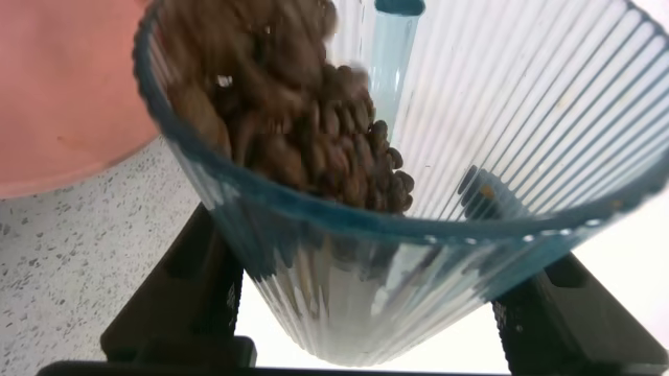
**Do you have the pink bowl in sight? Reply YES or NO.**
YES

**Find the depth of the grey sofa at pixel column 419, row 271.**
grey sofa not visible

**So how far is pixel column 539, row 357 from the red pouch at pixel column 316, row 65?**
not in frame

